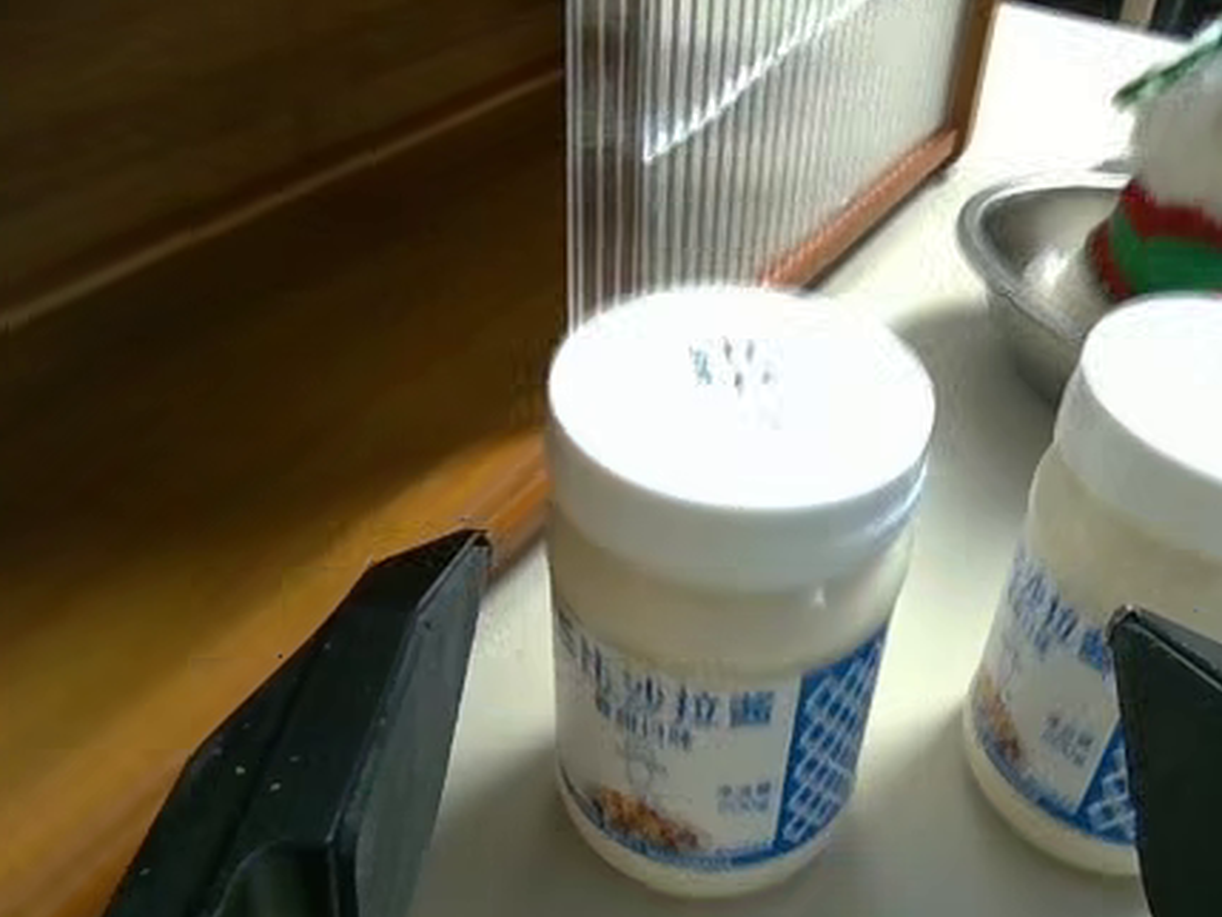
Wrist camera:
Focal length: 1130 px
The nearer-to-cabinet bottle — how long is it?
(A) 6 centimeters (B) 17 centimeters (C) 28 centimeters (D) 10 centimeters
D
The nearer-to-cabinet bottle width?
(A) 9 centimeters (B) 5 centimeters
B
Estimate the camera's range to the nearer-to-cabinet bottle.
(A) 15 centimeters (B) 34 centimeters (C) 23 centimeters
A
